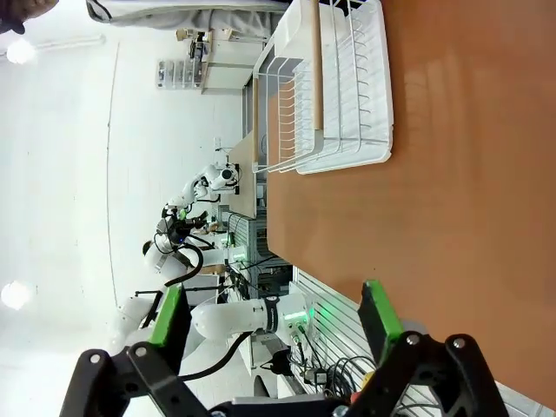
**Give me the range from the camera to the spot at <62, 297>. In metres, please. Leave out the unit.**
3.04

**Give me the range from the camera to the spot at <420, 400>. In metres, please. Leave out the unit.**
0.52

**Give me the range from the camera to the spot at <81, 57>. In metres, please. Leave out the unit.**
2.99

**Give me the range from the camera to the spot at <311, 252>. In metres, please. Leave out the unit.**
0.88

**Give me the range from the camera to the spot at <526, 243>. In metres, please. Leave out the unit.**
0.26

